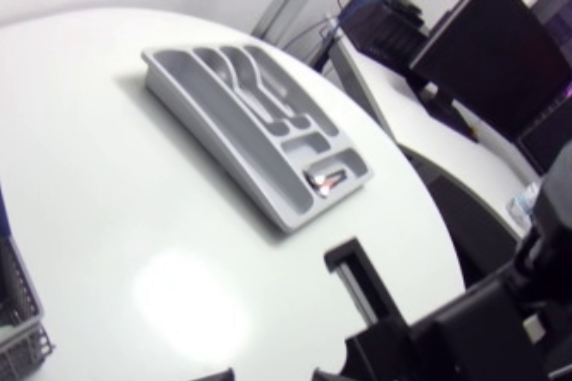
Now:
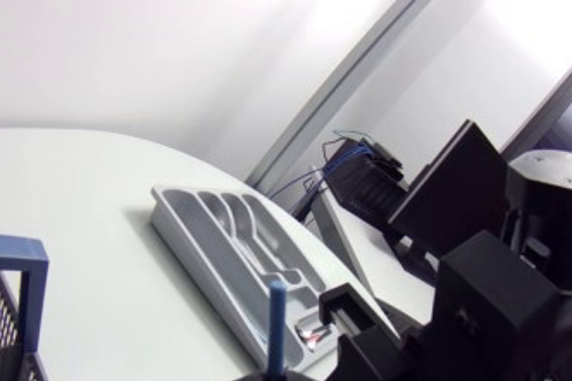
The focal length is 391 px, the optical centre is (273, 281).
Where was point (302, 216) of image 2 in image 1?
[320, 64]
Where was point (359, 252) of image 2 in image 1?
[380, 98]
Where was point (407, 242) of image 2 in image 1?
[432, 88]
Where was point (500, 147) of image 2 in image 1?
[528, 1]
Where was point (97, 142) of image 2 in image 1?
[83, 19]
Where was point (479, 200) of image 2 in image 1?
[506, 50]
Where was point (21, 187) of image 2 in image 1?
[6, 81]
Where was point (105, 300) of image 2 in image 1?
[100, 170]
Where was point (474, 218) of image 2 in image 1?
[502, 67]
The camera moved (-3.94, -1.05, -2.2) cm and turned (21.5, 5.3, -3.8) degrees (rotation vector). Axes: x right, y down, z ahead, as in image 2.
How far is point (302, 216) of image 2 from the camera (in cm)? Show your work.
Same point in image 1: (320, 64)
Lens distortion: too large to triangulate
Depth by eye ≈ 158.7 cm
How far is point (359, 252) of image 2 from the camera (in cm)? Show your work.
Same point in image 1: (380, 98)
Lens distortion: too large to triangulate
Depth by eye ≈ 116.4 cm
